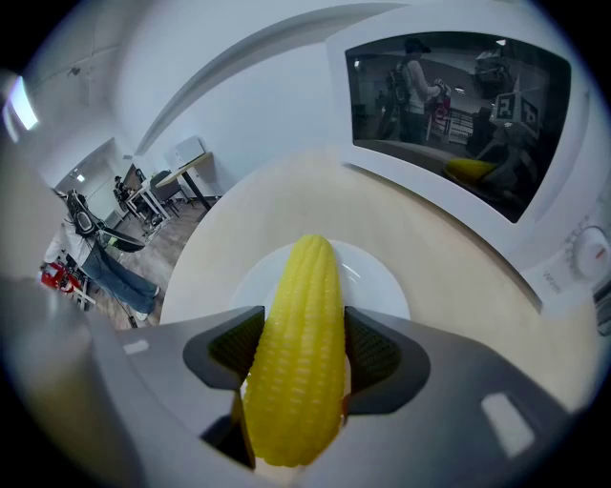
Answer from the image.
<question>Quick one: depth of the spot at pixel (295, 251) (millimetres)?</question>
<answer>116</answer>
<question>Quick one: depth of the corn cob at (303, 287) (millimetres)?</question>
<answer>90</answer>
<question>Quick one: depth of the plate at (379, 278) (millimetres)?</question>
<answer>118</answer>
<question>Quick one: depth of the spot at pixel (337, 284) (millimetres)?</question>
<answer>99</answer>
